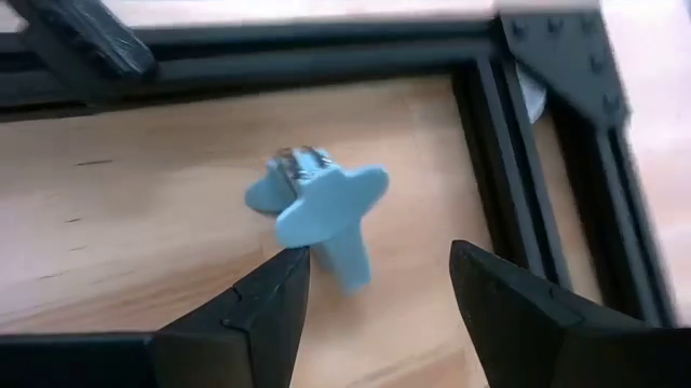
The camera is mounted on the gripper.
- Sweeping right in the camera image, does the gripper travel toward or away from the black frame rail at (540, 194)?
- Toward
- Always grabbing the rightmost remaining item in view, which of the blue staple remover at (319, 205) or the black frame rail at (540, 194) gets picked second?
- The blue staple remover
